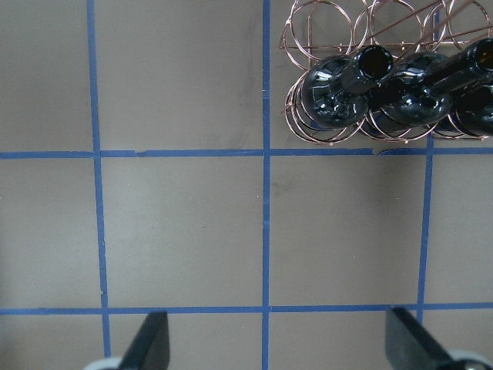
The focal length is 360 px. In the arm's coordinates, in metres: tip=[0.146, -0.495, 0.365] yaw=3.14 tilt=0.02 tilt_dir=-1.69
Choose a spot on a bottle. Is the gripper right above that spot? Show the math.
Bottle: pixel (336, 86)
Where the gripper would land: (256, 207)
Offset right in the picture ≈ 0.071 m
Offset up in the picture ≈ 0.135 m
Picture right, in the arm's axes = (cos(yaw), sin(yaw)) = (cos(3.14), sin(3.14)) = (-1.000, 0.002)
Picture up, in the arm's axes = (-sin(yaw), cos(yaw)) = (-0.002, -1.000)
Move = offset right · picture right + offset up · picture up = 0.071 · (-1.000, 0.002) + 0.135 · (-0.002, -1.000) = (-0.071, -0.135) m
New position = tip + move = (0.146, -0.495) + (-0.071, -0.135) = (0.075, -0.630) m
Length of the move = √((-0.071)² + (-0.135)²) = 0.153 m
Lined up (within 0.02 m)? 0.153 ≥ 0.02, so no
